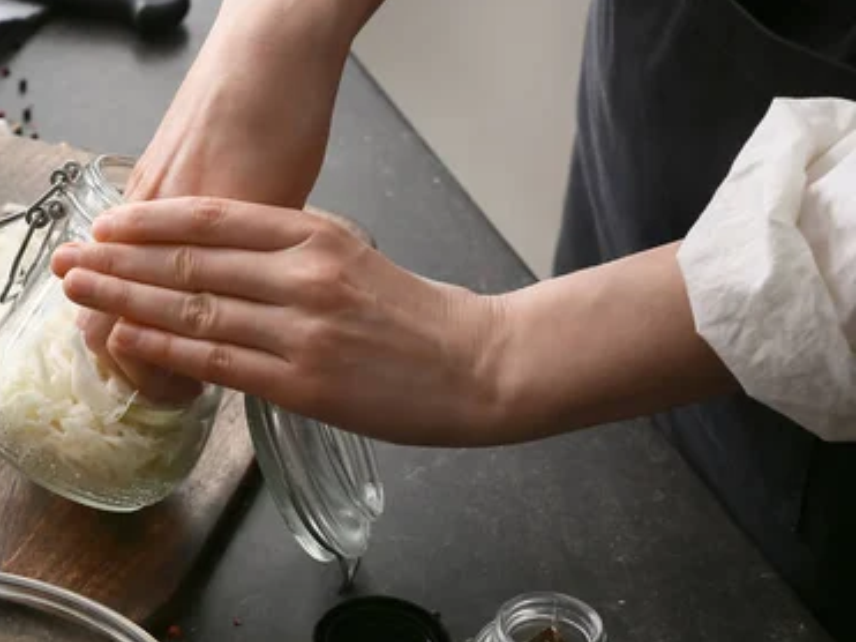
Operator: For the log: distance between the small glass jar at pixel column 74, row 384 and the glass jar lid at pixel column 319, row 481? Answer in mm.
Robot: 106
